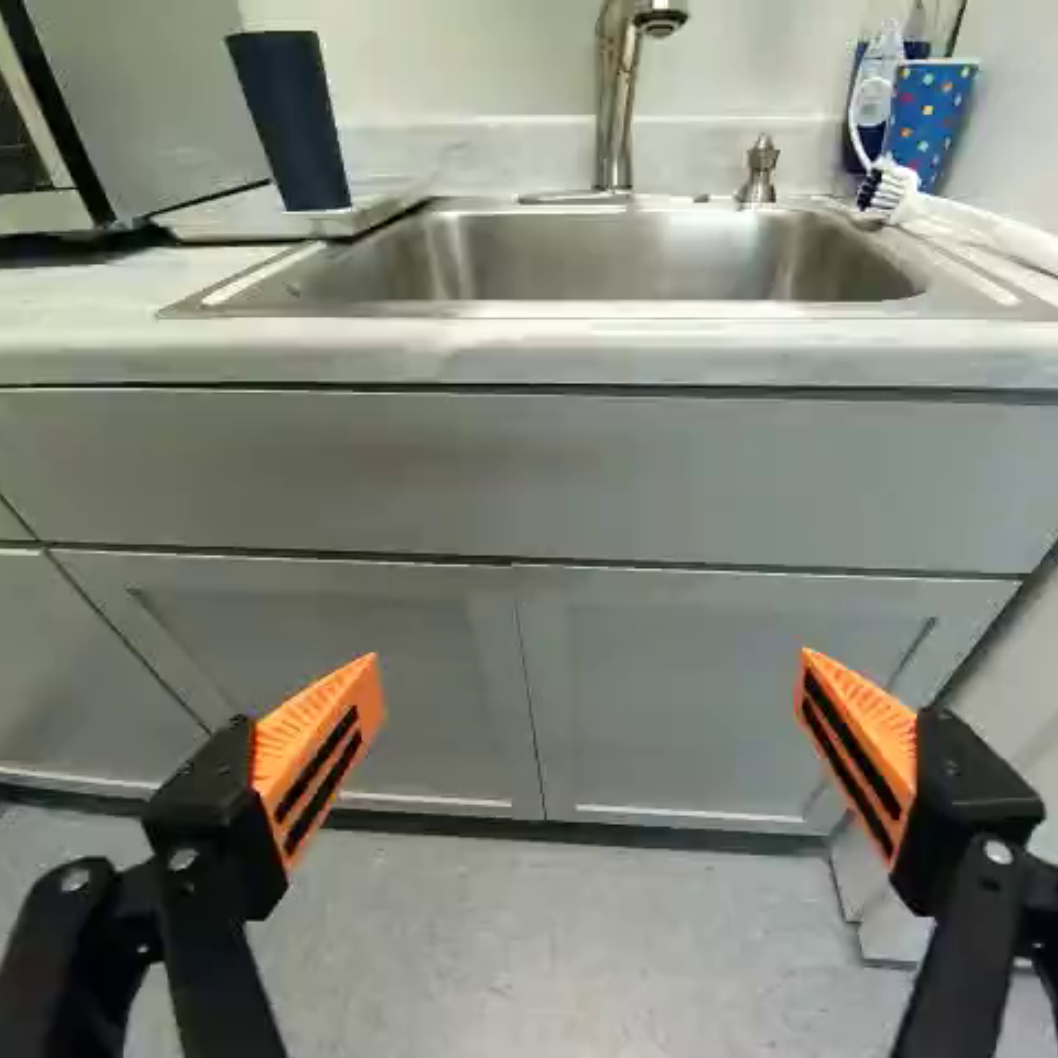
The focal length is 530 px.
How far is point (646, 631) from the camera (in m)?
0.537
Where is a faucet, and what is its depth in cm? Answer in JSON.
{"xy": [620, 49], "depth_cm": 63.2}
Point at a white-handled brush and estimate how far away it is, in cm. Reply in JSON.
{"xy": [889, 197], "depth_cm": 53.3}
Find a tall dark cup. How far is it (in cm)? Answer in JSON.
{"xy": [278, 60], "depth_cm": 48.6}
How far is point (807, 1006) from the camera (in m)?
0.757
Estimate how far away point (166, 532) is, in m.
0.478
